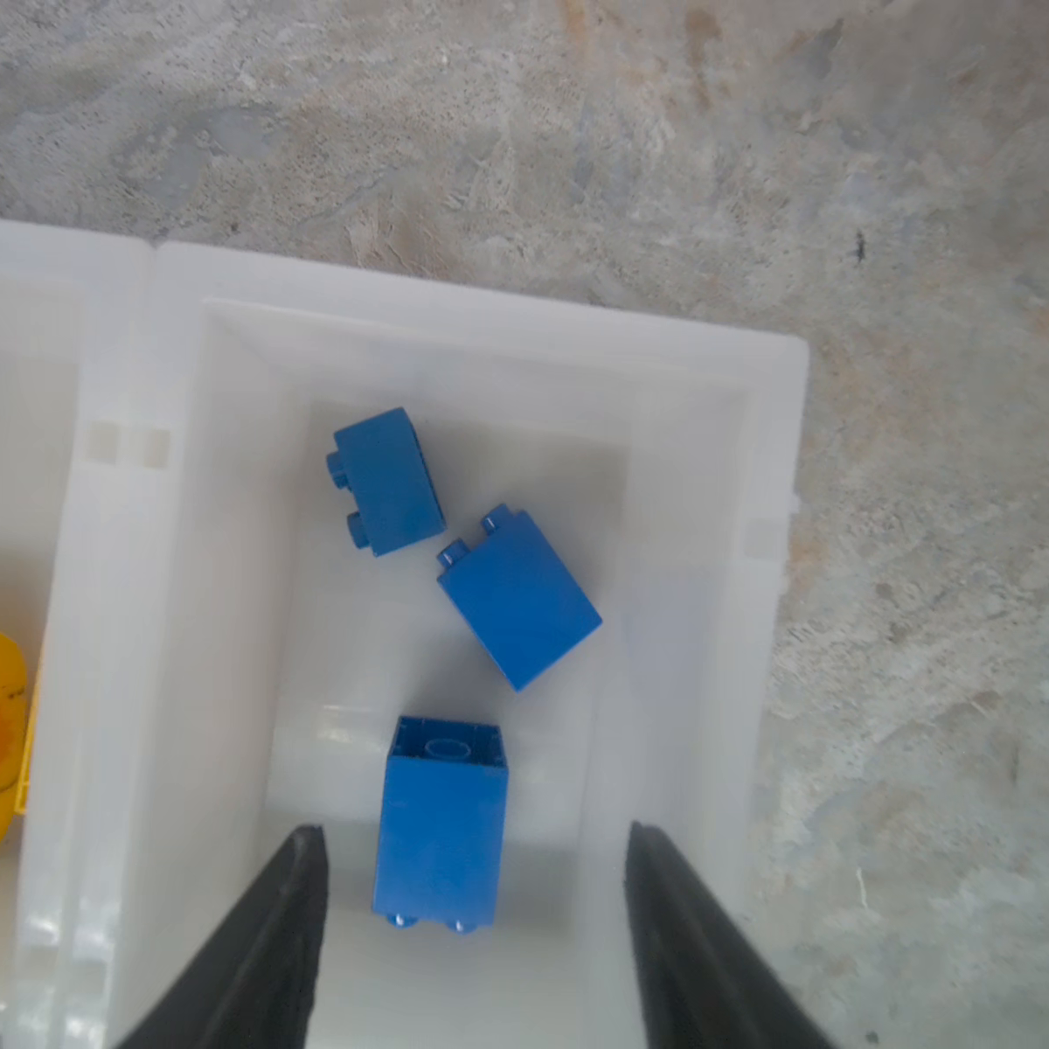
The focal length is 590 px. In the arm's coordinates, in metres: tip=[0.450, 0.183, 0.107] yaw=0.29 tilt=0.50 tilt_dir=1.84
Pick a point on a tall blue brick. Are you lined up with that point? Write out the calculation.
Tall blue brick: at (442, 819)
Where the gripper would land: (470, 707)
Gap right in the image: about -0.008 m
Gap up in the image: about -0.019 m
Image right, in the arm's axes = (cos(yaw), sin(yaw)) = (cos(0.29), sin(0.29)) = (0.958, 0.286)
Image up, in the arm's axes = (-sin(yaw), cos(yaw)) = (-0.286, 0.958)
Move = gap right * image right + gap up * image up = -0.008 * (0.958, 0.286) + (-0.019) * (-0.286, 0.958) = (-0.002, -0.020) m
Goal = tip + move = (0.450, 0.183) + (-0.002, -0.020) = (0.448, 0.163) m
Distance to move = sqrt((-0.002)^2 + (-0.020)^2) = 0.02010 m
Lined up (within 0.02 m)? 0.02010 >= 0.02, so no
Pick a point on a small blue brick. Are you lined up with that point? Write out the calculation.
Small blue brick: at (389, 481)
Where the gripper would land: (470, 707)
Gap right in the image: about -0.021 m
Gap up in the image: about 0.063 m
Image right, in the arm's axes = (cos(yaw), sin(yaw)) = (cos(0.29), sin(0.29)) = (0.958, 0.286)
Image up, in the arm's axes = (-sin(yaw), cos(yaw)) = (-0.286, 0.958)
Move = gap right * image right + gap up * image up = -0.021 * (0.958, 0.286) + 0.063 * (-0.286, 0.958) = (-0.038, 0.054) m
Goal = tip + move = (0.450, 0.183) + (-0.038, 0.054) = (0.412, 0.237) m
Distance to move = sqrt((-0.038)^2 + 0.054^2) = 0.066 m
Lined up (within 0.02 m)? 0.066 >= 0.02, so no
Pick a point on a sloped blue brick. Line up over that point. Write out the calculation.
Sloped blue brick: at (520, 594)
Where the gripper would land: (470, 707)
Gap right in the image: about 0.014 m
Gap up in the image: about 0.034 m
Image right, in the arm's axes = (cos(yaw), sin(yaw)) = (cos(0.29), sin(0.29)) = (0.958, 0.286)
Image up, in the arm's axes = (-sin(yaw), cos(yaw)) = (-0.286, 0.958)
Move = gap right * image right + gap up * image up = 0.014 * (0.958, 0.286) + 0.034 * (-0.286, 0.958) = (0.004, 0.037) m
Goal = tip + move = (0.450, 0.183) + (0.004, 0.037) = (0.454, 0.220) m
Distance to move = sqrt(0.004^2 + 0.037^2) = 0.037 m
Lined up before the move (within 0.02 m)? 0.037 >= 0.02, so no
